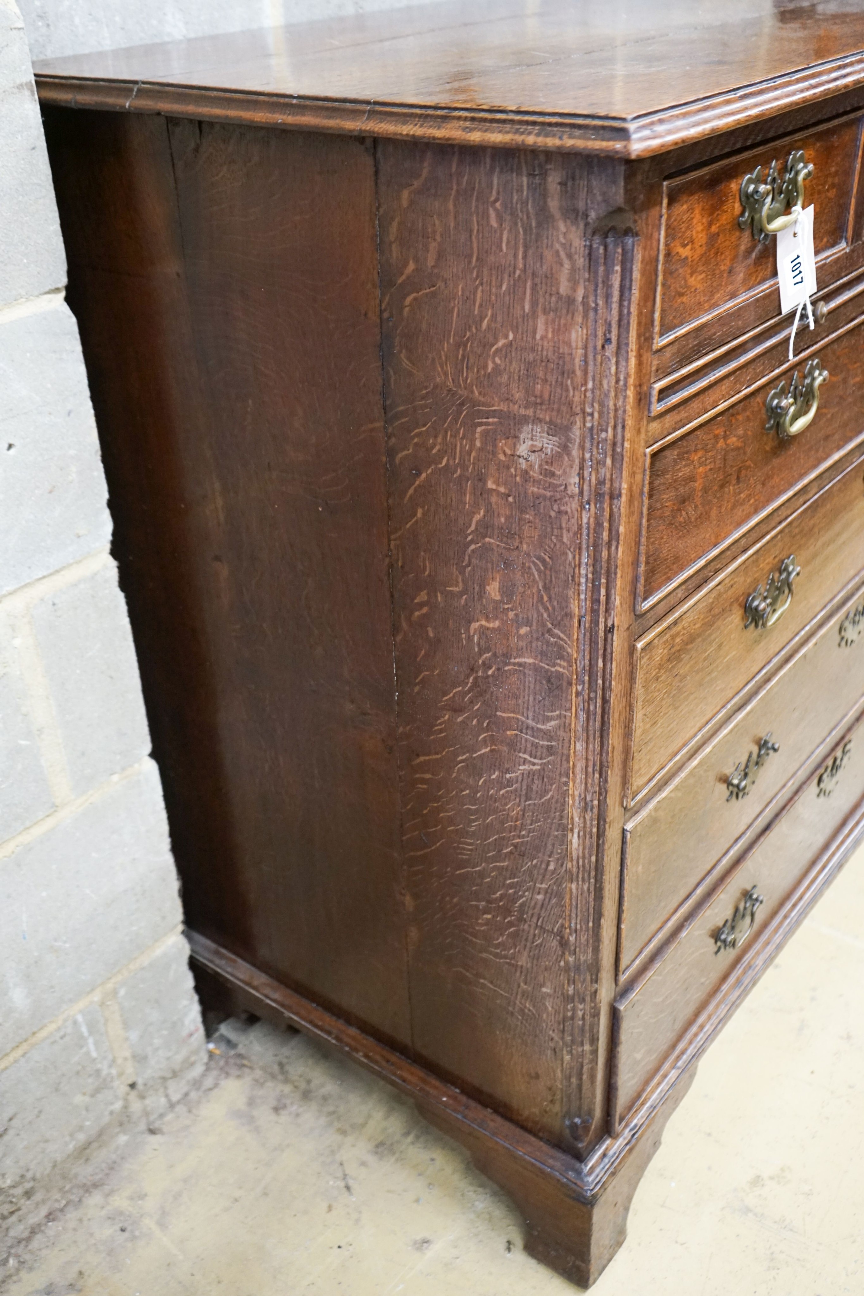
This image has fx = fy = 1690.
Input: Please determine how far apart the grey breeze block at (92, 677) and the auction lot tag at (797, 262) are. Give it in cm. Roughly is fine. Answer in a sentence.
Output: The distance from the grey breeze block at (92, 677) to the auction lot tag at (797, 262) is 74 cm.
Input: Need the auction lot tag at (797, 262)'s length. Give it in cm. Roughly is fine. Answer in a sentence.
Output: The overall length of the auction lot tag at (797, 262) works out to 8 cm.
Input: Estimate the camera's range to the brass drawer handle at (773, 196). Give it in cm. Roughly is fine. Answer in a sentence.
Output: Along the camera's viewing axis, the brass drawer handle at (773, 196) is 130 cm out.
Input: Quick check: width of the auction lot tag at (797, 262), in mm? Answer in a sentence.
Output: For the auction lot tag at (797, 262), the width is 31 mm.
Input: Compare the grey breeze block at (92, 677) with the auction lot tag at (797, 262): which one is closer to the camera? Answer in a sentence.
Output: In the comparison between the grey breeze block at (92, 677) and the auction lot tag at (797, 262), the closer to the camera is the auction lot tag.
